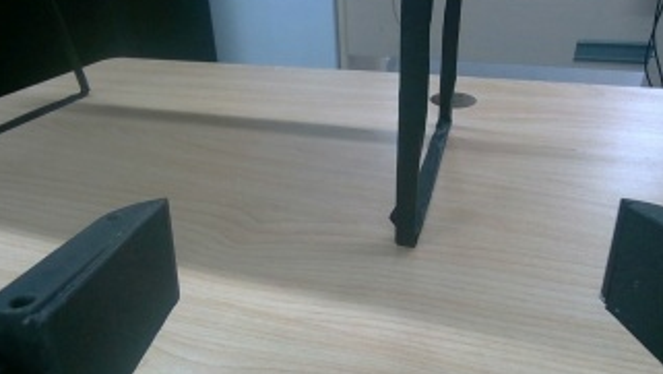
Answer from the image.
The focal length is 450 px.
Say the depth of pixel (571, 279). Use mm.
239
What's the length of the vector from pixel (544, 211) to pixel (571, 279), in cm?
7.0
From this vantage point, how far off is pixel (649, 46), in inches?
51.5
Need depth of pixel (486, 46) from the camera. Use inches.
58.7
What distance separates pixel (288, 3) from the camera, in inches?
66.0
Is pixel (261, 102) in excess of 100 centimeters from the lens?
No
